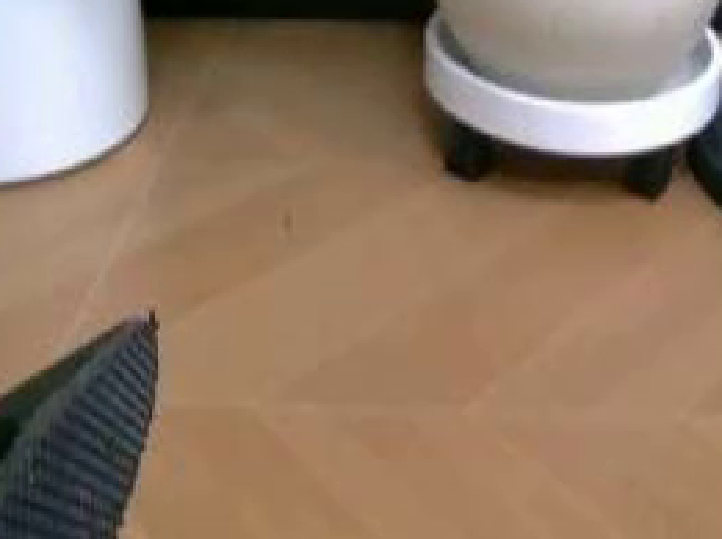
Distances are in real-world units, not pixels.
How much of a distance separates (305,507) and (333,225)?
0.384 meters

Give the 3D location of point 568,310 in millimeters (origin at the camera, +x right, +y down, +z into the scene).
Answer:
(227, 34, 958)

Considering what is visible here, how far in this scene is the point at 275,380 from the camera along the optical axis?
0.896 m

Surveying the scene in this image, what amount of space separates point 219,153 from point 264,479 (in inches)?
20.90

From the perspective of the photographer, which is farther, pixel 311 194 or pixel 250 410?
pixel 311 194

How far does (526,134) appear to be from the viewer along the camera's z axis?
1.070m

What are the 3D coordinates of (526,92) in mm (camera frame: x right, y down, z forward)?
(203, -161, 1079)

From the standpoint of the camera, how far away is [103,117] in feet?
4.013

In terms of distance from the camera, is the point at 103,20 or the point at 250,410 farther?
the point at 103,20

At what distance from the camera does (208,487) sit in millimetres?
791

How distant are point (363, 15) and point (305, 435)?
0.878 meters

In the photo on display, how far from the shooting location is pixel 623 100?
3.489 feet

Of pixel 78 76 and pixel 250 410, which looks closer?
pixel 250 410

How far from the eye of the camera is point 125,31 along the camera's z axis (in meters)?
1.241

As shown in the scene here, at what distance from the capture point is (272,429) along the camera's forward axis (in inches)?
33.16

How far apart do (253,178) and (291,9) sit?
0.475 metres

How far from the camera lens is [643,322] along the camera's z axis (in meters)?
0.936

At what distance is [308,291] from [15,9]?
443mm

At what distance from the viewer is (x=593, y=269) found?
101.5 centimetres

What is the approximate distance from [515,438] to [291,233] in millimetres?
384

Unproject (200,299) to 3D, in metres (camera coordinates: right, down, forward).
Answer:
(-0.173, 0.026, 0.996)
